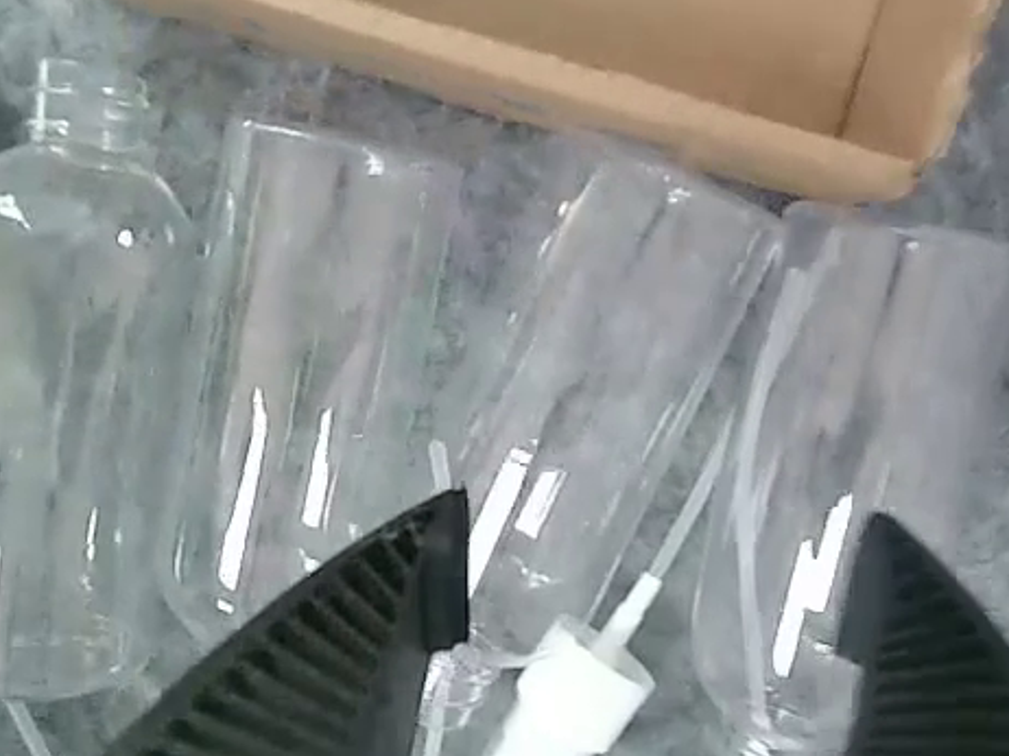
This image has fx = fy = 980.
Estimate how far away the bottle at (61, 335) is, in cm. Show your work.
Actual size ≈ 13.5 cm
Opposite edges: (35, 698), (81, 66)
Size in the image = √((81 - 35)² + (698 - 66)²) = 634 px
Distance = focal length × actual size / size in the image = 980 × 13.5 / 634 = 20.9 cm
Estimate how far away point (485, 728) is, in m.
0.21
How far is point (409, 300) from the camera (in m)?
0.20
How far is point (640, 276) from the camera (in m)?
0.20
